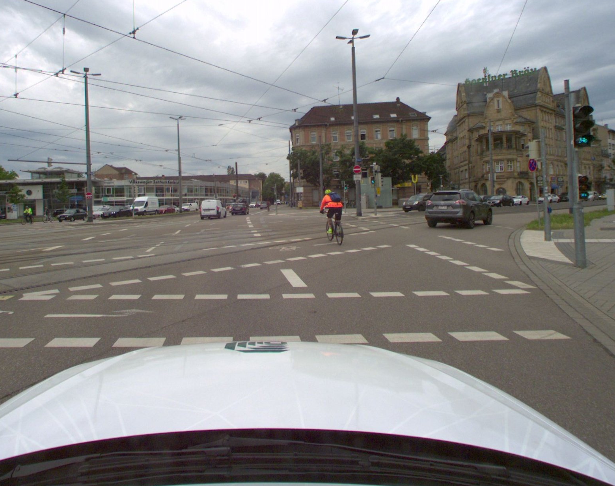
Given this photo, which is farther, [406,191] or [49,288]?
[406,191]

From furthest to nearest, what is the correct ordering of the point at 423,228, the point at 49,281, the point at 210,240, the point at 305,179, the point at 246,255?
the point at 305,179, the point at 423,228, the point at 210,240, the point at 246,255, the point at 49,281

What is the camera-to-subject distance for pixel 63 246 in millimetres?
12614

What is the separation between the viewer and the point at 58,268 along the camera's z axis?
8.07 metres

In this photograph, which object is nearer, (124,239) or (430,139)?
(124,239)

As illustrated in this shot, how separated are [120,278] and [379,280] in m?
4.82

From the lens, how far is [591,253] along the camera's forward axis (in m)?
10.0

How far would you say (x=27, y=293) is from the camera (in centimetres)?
570

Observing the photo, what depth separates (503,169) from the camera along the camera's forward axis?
7051cm

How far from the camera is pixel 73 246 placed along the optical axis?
12.6m

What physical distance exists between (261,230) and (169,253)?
847 cm

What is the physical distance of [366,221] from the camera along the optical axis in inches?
956

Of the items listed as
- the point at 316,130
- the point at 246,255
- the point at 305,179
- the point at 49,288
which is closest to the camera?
the point at 49,288

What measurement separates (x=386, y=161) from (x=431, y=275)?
5821 centimetres

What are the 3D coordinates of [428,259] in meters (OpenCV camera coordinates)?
(2.77, 0.33, 9.64)

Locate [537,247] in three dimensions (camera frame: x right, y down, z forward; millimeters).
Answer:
(6178, 26, 11630)

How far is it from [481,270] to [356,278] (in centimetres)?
278

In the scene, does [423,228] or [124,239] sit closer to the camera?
[124,239]

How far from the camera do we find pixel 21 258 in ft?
32.1

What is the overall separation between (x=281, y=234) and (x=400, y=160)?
5013cm

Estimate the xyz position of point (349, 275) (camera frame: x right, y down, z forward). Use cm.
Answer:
(76, 58, 763)

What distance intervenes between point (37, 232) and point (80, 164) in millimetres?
12750

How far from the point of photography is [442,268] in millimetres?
8586
